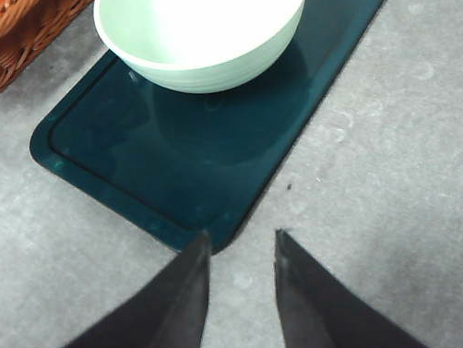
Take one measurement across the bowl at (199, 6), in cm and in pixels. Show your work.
Physical size ≈ 12.4 cm
Edge pixels: (94, 8), (302, 8)
Apparent size = 302 − 94 = 208 px
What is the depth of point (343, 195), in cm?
24.0
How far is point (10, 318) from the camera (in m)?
0.235
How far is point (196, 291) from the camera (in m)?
0.096
